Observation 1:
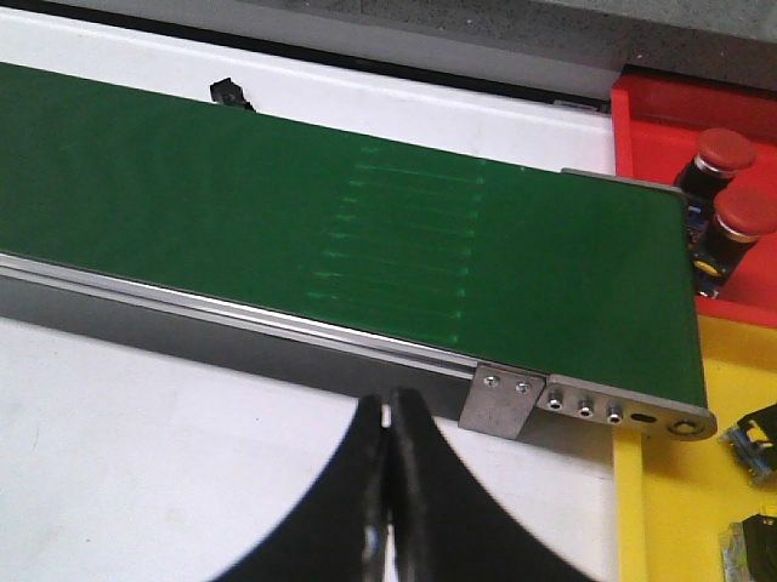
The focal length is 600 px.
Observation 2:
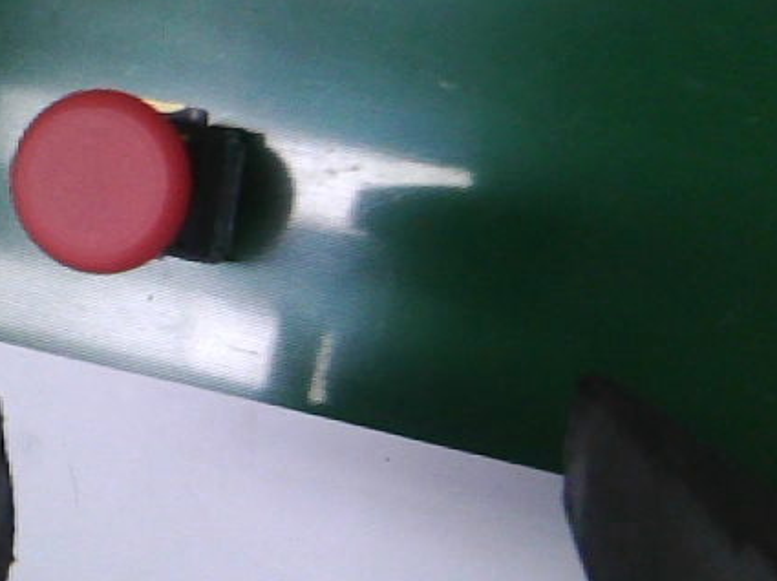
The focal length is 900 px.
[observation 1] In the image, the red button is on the right.
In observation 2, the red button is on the left.
